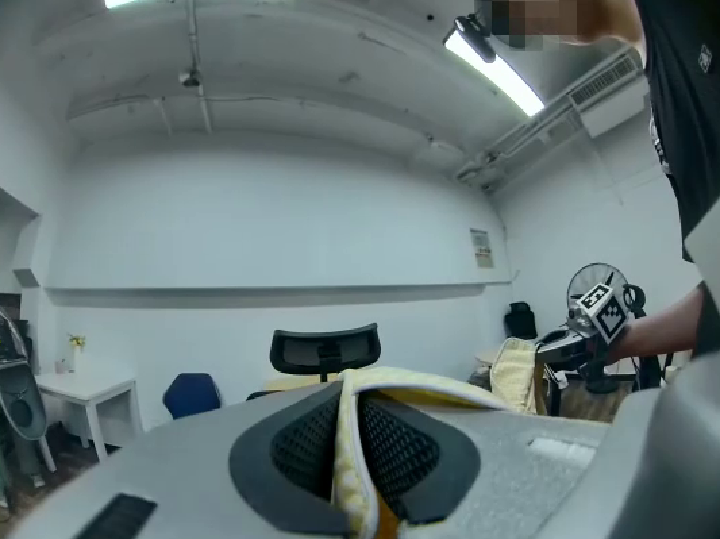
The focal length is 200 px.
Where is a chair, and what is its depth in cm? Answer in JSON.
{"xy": [322, 351], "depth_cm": 54.3}
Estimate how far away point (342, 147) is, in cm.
205.3
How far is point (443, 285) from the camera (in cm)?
228.0
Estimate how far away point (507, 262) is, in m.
2.690
